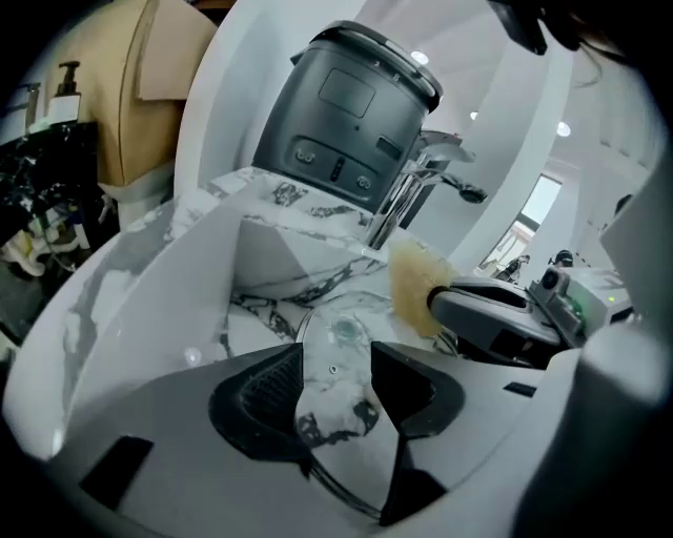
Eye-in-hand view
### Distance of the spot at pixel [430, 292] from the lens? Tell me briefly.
0.119 meters from the camera.

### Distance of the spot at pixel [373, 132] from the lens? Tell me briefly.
0.447 meters from the camera.

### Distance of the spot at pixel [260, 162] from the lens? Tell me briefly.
0.467 meters from the camera.

